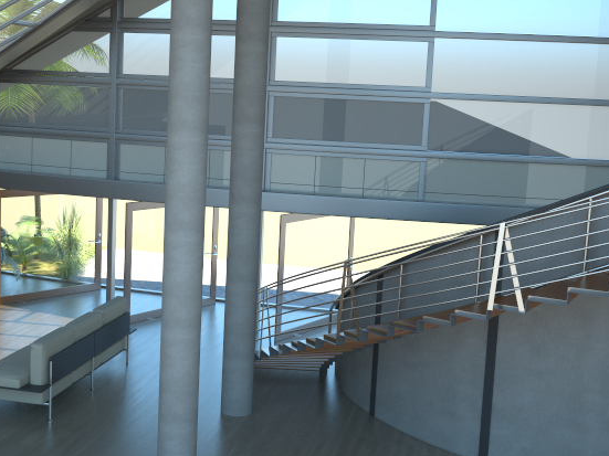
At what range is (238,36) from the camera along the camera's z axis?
36.2 ft

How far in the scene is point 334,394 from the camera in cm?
1264

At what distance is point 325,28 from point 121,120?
12.0ft

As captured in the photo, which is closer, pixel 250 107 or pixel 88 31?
pixel 250 107

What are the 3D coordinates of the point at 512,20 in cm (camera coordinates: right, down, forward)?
(303, -304, 1449)

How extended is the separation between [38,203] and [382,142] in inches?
242

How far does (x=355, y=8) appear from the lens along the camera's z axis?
579 inches

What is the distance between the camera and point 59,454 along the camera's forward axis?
10.1 metres

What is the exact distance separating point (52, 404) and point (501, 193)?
728 centimetres

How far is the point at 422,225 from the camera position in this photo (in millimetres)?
29044

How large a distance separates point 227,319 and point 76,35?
260 inches

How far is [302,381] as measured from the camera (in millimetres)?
13130

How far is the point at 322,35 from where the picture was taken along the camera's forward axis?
583 inches

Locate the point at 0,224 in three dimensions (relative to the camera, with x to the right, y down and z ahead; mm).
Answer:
(-5103, -56, 16216)

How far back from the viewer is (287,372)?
44.3 feet

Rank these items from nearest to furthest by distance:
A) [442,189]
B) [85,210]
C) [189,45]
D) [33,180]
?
[189,45] → [442,189] → [33,180] → [85,210]

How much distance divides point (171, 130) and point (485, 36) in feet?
23.2

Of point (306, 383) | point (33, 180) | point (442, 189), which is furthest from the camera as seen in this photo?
point (33, 180)

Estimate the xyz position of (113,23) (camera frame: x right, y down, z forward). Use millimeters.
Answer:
(-3052, -3264, 15477)

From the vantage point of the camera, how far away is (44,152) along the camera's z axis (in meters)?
16.2

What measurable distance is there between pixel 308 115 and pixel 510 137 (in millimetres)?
3022

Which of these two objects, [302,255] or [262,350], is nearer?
[262,350]

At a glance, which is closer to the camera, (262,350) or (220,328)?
(262,350)
